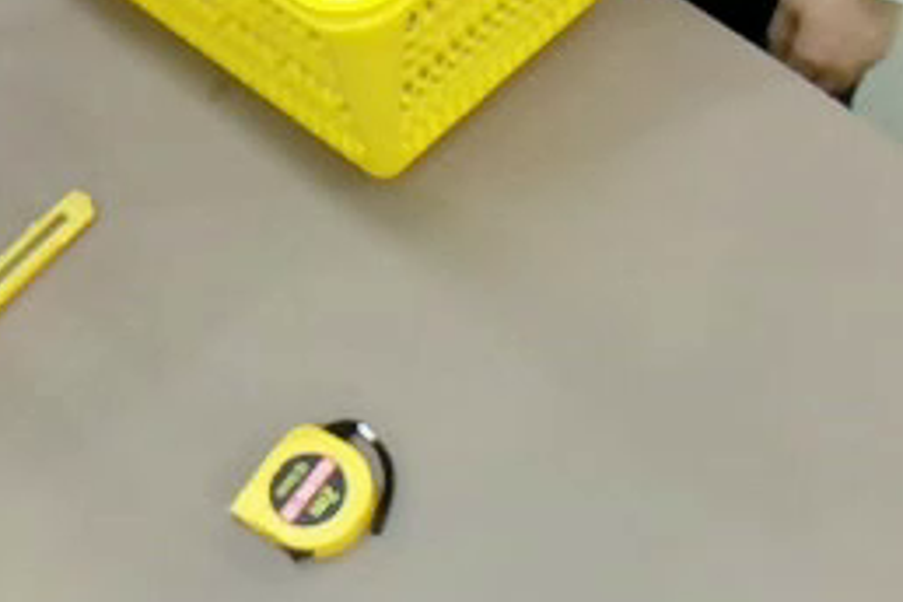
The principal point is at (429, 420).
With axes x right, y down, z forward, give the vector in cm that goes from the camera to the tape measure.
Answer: (-5.0, 3.0, 61.1)
